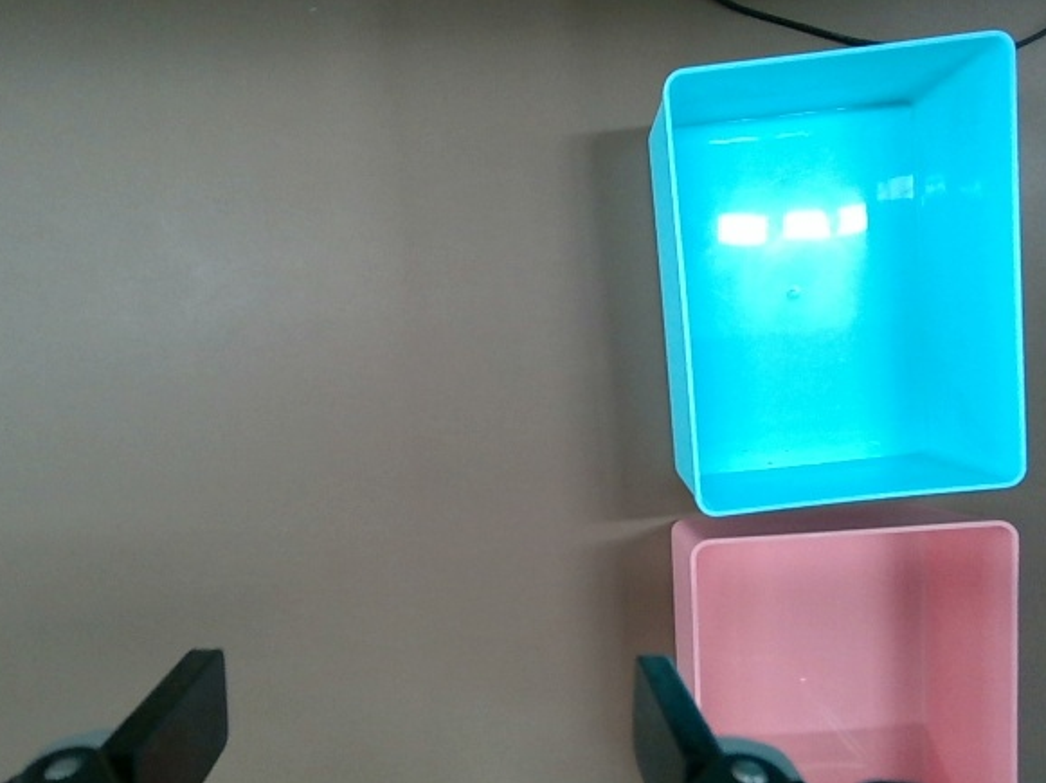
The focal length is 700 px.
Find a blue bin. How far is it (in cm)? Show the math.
Position in the image: (676, 306)
Edges: (827, 50), (866, 499)
Size in pixels = √((866 - 827)² + (499 - 50)²) = 451 px
Actual size ≈ 32.1 cm
Depth = focal length · actual size / size in pixels = 700 · 32.1 / 451 = 49.8 cm
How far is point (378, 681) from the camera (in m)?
0.627
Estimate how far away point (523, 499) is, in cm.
60.8
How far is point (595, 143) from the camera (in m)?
0.579
